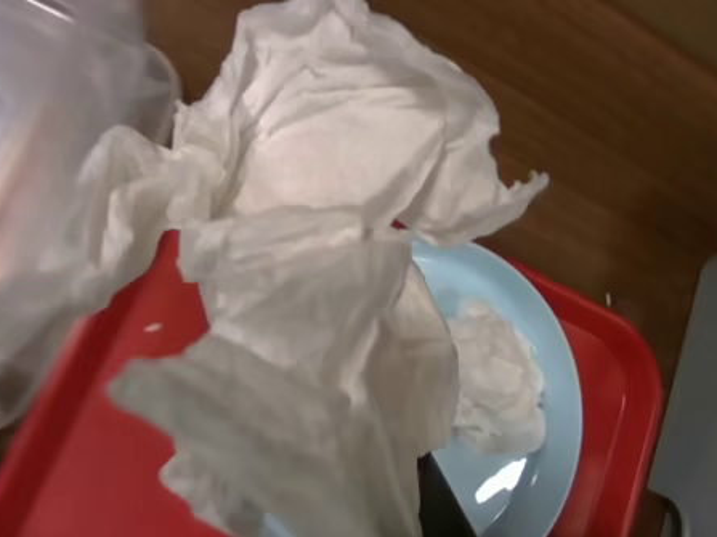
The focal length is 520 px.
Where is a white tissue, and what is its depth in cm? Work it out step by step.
Position in the image: (501, 419)
Opposite edges: (493, 310), (502, 453)
Size in pixels = sqrt((502 - 493)^2 + (453 - 310)^2) = 143 px
True size: about 7.5 cm
Distance from the camera = focal length * true size / size in pixels = 520 * 7.5 / 143 = 27.3 cm
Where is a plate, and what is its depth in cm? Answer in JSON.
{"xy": [512, 488], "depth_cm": 28.3}
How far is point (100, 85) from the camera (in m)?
0.238
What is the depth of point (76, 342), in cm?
21.6
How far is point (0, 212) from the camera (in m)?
0.216
